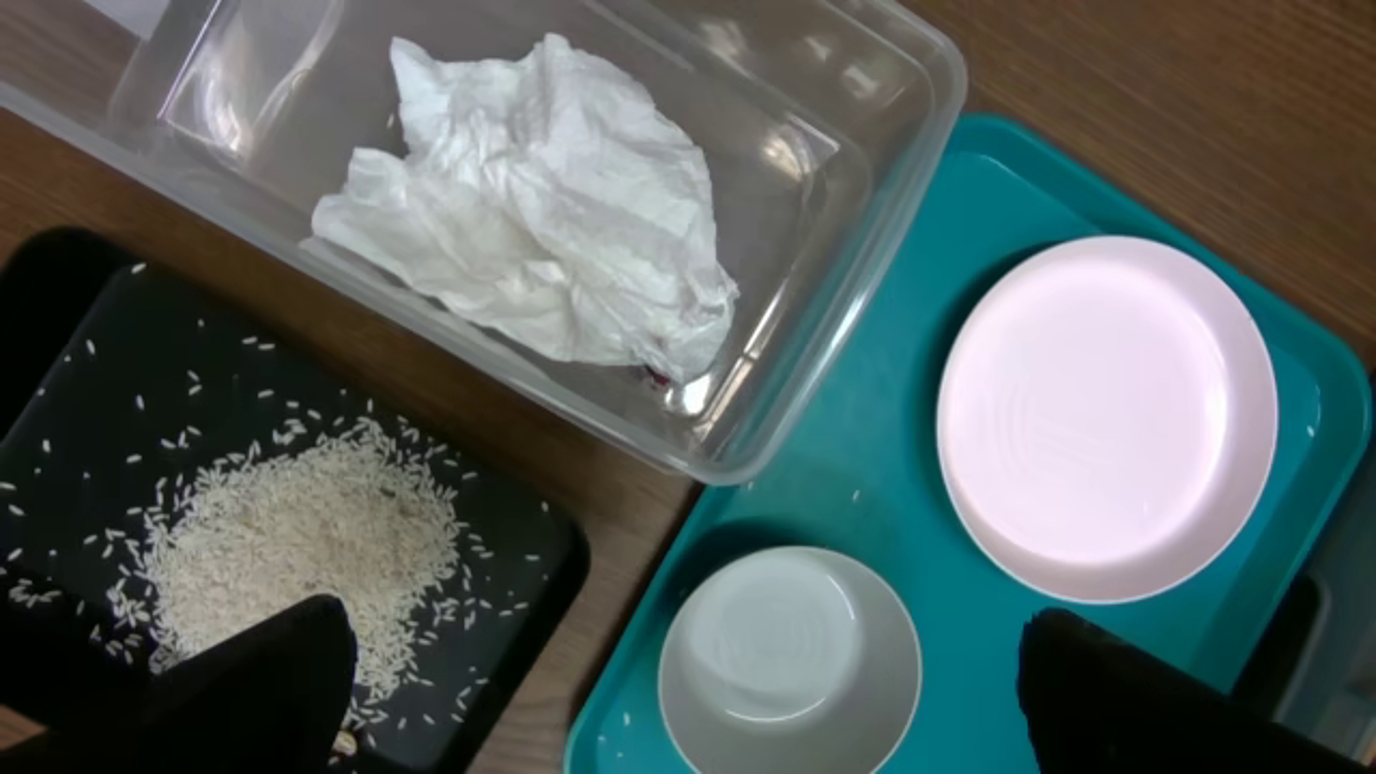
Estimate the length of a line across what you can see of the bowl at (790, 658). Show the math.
Real size ~ 12.2 cm
Opposite edges: (661, 660), (919, 660)
Size in pixels = 919 - 661 = 258 px
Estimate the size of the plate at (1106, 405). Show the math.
Real size ~ 19.1 cm
Opposite edges: (1108, 237), (1108, 600)
Size in pixels = 600 - 237 = 363 px
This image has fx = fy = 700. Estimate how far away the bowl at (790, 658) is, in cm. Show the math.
Depth = focal length * real size / size in pixels = 700 * 12.2 / 258 = 33.1 cm
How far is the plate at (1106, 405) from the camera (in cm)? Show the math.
Depth = focal length * real size / size in pixels = 700 * 19.1 / 363 = 36.8 cm
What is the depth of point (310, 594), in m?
0.33
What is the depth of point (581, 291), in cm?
28.0
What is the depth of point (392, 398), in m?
0.34
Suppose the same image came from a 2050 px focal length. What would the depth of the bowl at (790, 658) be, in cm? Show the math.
Depth = focal length * real size / size in pixels = 2050 * 12.2 / 258 = 96.9 cm
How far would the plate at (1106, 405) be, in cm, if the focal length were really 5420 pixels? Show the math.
Depth = focal length * real size / size in pixels = 5420 * 19.1 / 363 = 285.2 cm
